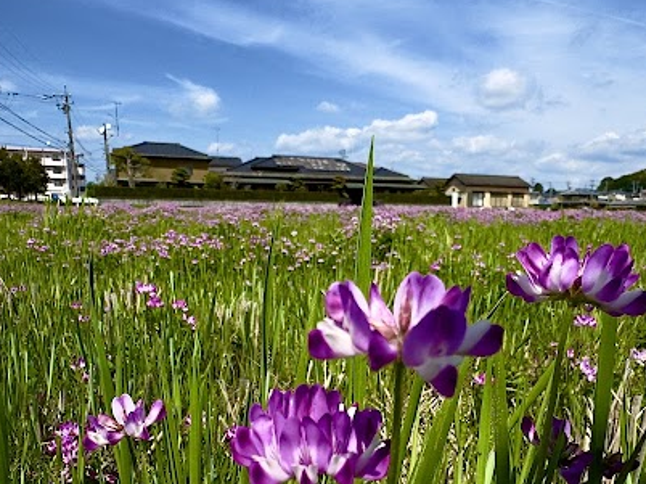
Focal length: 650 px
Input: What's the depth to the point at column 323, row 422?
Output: 93 millimetres.
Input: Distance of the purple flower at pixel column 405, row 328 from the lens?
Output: 93 millimetres.
